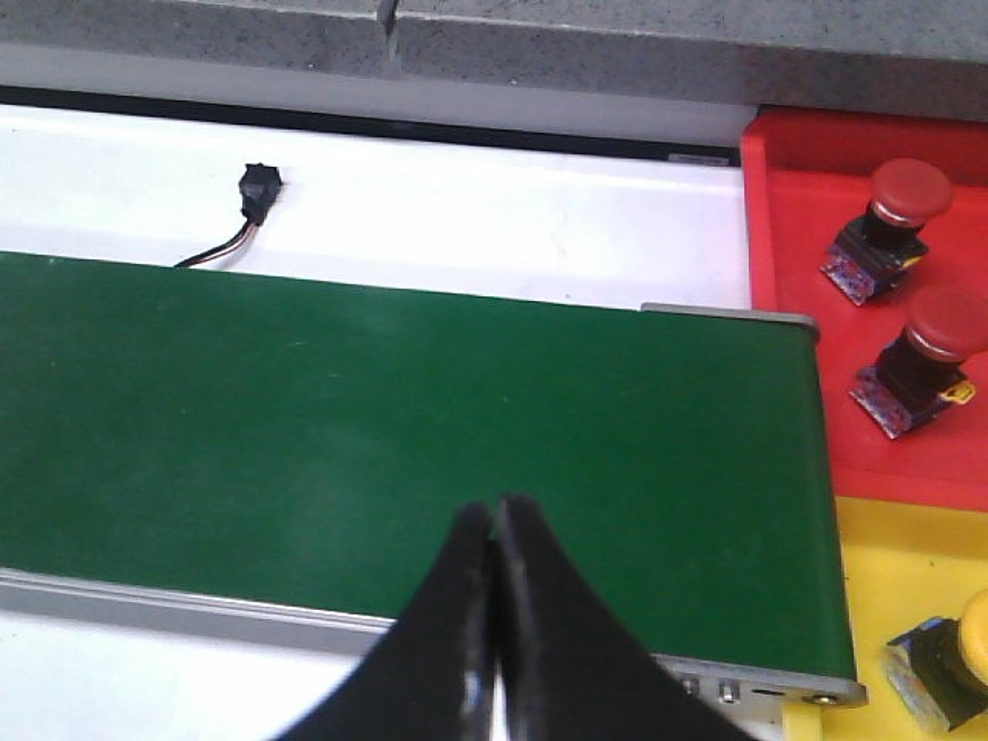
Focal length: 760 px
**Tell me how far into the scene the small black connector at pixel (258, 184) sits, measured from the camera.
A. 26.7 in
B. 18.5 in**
B

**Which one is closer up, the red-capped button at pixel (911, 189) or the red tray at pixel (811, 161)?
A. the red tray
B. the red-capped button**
B

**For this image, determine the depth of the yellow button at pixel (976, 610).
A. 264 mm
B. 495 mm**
A

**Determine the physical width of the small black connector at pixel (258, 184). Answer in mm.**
22 mm

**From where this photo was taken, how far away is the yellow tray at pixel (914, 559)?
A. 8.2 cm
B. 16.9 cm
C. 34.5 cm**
C

